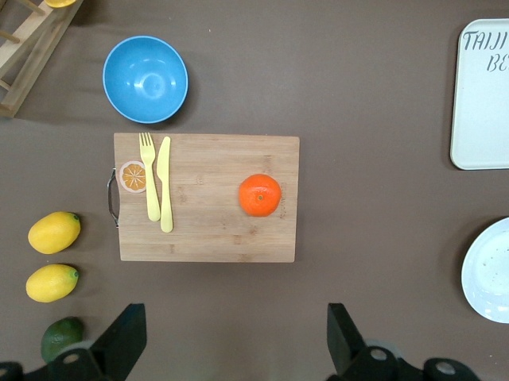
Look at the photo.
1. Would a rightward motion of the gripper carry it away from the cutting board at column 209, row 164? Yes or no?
yes
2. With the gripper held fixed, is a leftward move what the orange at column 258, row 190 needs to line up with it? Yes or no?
yes
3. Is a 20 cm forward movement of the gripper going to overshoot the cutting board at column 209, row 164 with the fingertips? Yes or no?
no
